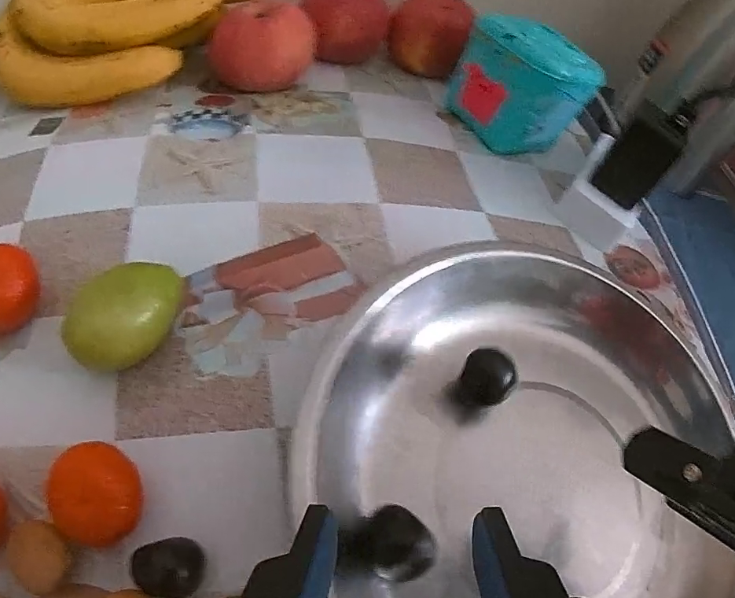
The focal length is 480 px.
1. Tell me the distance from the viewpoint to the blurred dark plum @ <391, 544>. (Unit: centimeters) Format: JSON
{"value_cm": 14.8}
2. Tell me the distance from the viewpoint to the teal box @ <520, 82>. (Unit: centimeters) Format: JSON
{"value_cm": 28.6}
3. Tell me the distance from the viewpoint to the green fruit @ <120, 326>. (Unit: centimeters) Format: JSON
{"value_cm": 16.5}
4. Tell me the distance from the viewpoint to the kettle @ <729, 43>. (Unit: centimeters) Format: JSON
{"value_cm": 29.2}
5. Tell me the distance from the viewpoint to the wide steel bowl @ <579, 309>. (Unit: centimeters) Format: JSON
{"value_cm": 24.2}
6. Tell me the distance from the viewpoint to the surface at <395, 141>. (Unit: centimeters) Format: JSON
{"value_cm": 31.1}
